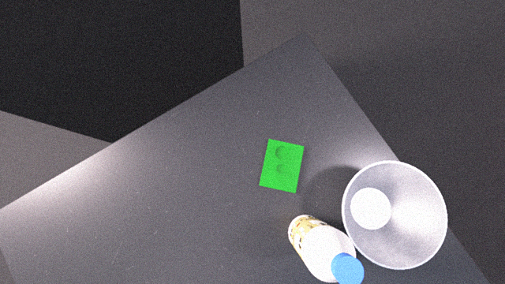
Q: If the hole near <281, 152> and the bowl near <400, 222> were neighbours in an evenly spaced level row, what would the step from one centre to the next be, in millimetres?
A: Approx. 190 millimetres
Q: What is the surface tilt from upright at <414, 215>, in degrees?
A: Approx. 31 degrees
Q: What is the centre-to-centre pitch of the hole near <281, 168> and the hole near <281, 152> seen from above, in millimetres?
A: Approx. 30 millimetres
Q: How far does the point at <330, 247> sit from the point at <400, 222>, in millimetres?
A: Approx. 221 millimetres
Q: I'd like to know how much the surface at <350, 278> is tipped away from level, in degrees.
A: Approx. 0 degrees
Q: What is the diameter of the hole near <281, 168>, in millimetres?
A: Approx. 18 millimetres
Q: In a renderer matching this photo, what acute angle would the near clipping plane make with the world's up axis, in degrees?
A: Approx. 80 degrees
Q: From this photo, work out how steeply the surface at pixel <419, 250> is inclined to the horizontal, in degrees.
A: Approx. 67 degrees
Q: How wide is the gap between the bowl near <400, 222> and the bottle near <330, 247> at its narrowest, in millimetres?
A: Approx. 14 millimetres
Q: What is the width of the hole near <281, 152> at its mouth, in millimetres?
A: Approx. 26 millimetres
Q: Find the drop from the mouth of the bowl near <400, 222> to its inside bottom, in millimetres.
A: Approx. 74 millimetres
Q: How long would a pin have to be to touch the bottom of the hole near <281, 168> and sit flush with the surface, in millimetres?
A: Approx. 3 millimetres
